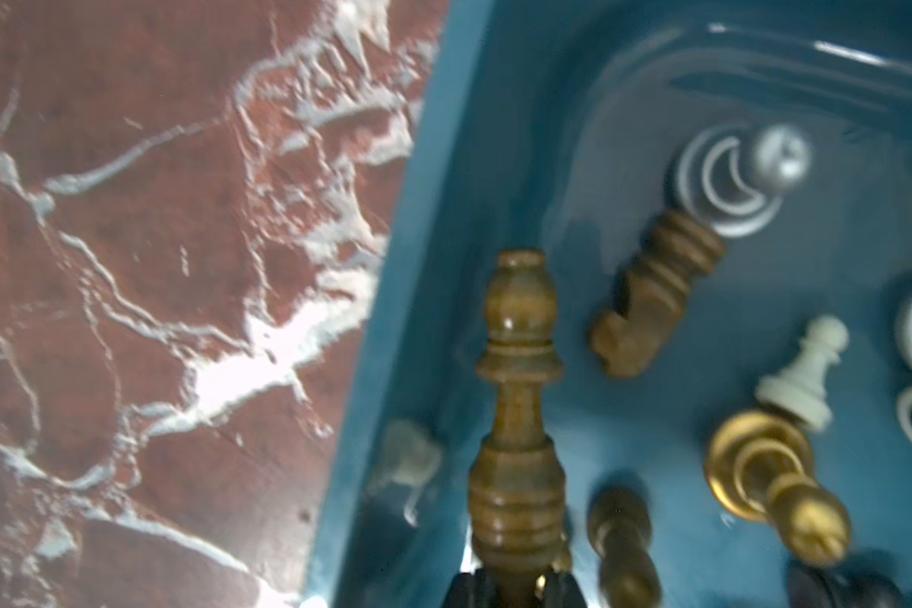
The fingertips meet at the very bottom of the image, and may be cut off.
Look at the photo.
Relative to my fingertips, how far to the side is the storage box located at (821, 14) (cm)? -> 6.8 centimeters to the right.
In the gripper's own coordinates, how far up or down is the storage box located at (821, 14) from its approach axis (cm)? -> Move the gripper 9.1 centimeters up.
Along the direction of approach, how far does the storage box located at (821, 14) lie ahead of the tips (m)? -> That'd be 0.066 meters.
